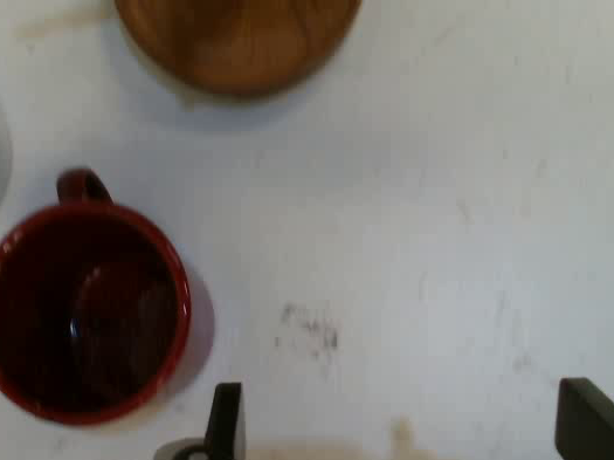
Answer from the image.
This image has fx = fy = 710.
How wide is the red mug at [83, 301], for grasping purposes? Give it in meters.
Approximately 0.100 meters.
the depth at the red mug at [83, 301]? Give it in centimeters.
Approximately 40.4 centimeters.
